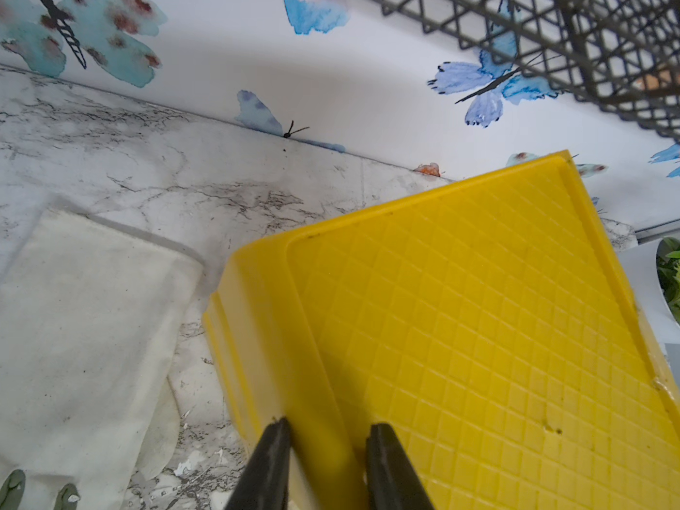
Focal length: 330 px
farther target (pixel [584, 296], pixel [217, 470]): Pixel [217, 470].
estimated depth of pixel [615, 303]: 16.8 cm.
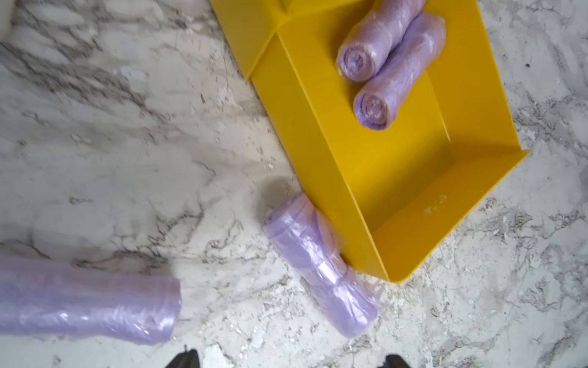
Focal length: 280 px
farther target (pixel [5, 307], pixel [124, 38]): Pixel [124, 38].
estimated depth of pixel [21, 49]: 15.7 cm.
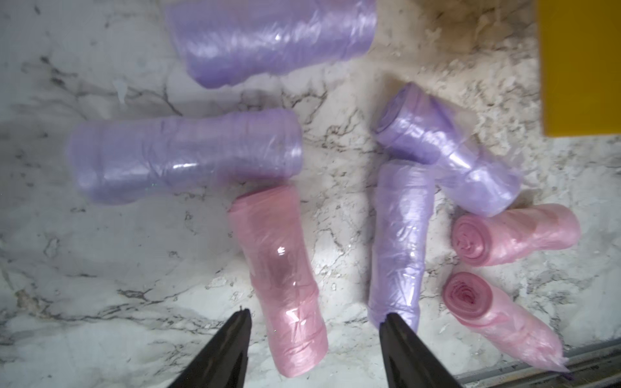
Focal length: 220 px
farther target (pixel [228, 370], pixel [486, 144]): Pixel [486, 144].
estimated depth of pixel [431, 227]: 17.6 cm.
